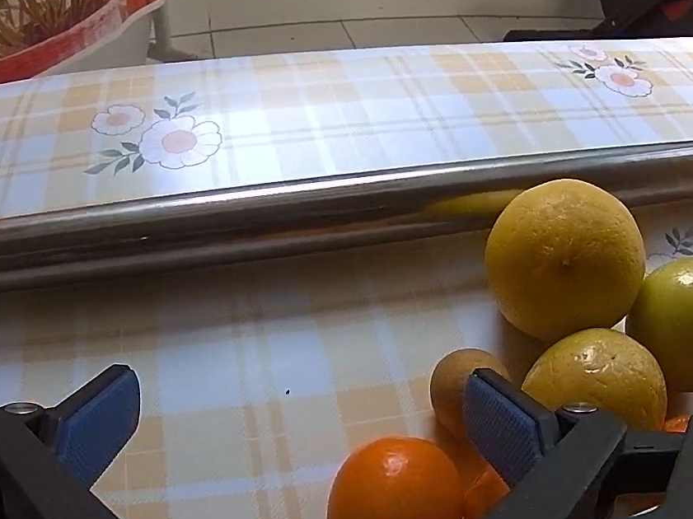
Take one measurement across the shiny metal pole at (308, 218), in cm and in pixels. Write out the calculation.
Actual span ≈ 2.6 cm
Edges: (304, 180), (313, 251)
Apparent span = √((313 − 304)² + (251 − 180)²) = 72 px
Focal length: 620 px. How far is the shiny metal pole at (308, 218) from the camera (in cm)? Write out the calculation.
Distance from the camera = focal length × actual span / apparent span = 620 × 2.6 / 72 = 22.4 cm
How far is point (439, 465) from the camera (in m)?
0.147
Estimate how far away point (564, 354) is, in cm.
15.9
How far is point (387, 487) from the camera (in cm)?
14.1
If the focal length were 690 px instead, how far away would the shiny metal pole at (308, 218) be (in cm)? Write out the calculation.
Distance from the camera = focal length × actual span / apparent span = 690 × 2.6 / 72 = 24.9 cm
